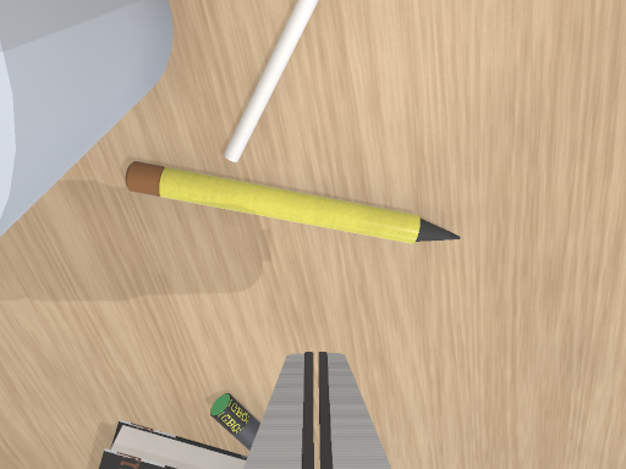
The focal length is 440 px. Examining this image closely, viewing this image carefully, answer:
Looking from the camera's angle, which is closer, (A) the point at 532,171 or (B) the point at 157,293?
(A) the point at 532,171

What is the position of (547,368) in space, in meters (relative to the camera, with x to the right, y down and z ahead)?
(0.088, 0.050, 0.165)

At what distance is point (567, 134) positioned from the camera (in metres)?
0.12

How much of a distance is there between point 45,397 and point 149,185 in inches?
4.55

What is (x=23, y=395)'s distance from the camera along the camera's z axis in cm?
17.9

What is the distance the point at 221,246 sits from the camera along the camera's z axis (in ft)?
0.47

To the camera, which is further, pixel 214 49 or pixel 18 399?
pixel 18 399

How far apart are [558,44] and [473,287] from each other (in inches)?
3.02

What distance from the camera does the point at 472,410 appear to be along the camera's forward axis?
0.18m

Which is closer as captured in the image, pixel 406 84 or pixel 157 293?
pixel 406 84

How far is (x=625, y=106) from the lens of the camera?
121 millimetres

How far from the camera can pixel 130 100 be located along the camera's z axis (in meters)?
0.09

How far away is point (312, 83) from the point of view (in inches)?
4.74

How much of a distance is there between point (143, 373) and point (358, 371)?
0.08 m

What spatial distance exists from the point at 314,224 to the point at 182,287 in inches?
2.17

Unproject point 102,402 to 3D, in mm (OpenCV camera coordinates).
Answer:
(-86, 69, 180)

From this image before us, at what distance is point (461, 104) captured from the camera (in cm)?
12.2
